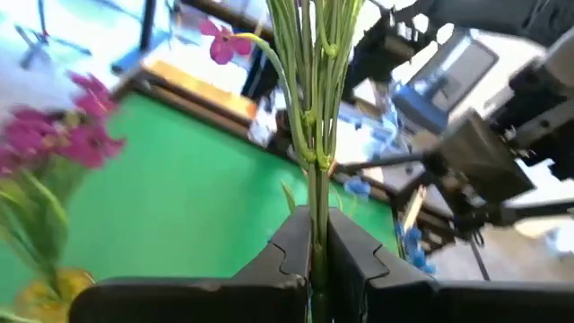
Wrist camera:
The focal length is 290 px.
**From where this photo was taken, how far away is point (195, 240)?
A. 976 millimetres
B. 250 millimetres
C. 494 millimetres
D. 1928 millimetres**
C. 494 millimetres

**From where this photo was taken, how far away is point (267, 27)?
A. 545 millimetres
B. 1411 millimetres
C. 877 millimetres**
C. 877 millimetres

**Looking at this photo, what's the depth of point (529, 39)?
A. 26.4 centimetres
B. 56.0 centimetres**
A. 26.4 centimetres

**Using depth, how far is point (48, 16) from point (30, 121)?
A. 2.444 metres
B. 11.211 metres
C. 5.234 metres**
A. 2.444 metres

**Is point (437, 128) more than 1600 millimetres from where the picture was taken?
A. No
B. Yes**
B. Yes

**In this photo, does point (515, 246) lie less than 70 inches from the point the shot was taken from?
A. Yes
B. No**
B. No

